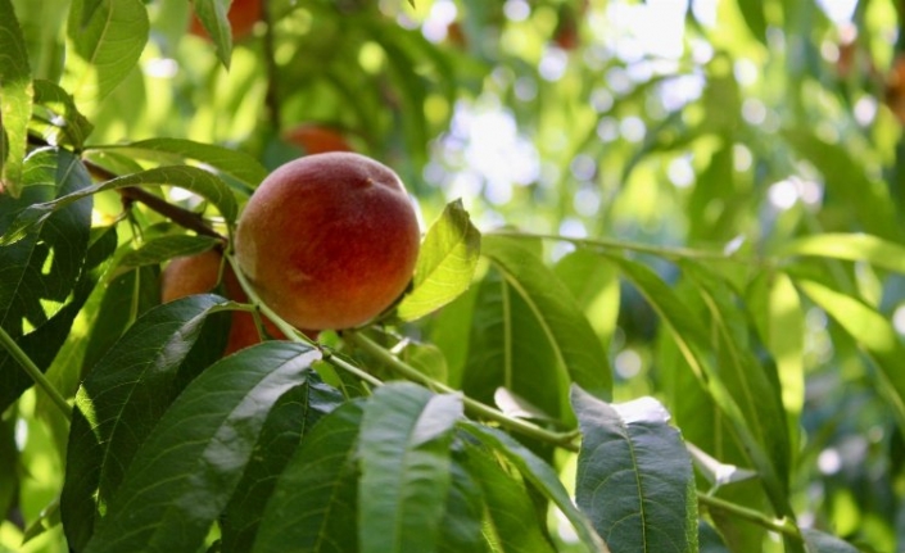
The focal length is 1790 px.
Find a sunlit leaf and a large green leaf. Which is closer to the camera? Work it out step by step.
Sunlit leaf: at (443, 263), depth ≈ 68.1 cm
Large green leaf: at (706, 372), depth ≈ 76.5 cm
Depths: 68.1 < 76.5
Closer: sunlit leaf
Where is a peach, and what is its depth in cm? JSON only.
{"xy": [329, 240], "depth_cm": 65.4}
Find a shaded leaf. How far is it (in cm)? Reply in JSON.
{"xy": [195, 153], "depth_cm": 69.3}
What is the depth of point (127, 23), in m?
0.674
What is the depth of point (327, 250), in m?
0.654
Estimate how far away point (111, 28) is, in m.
0.674
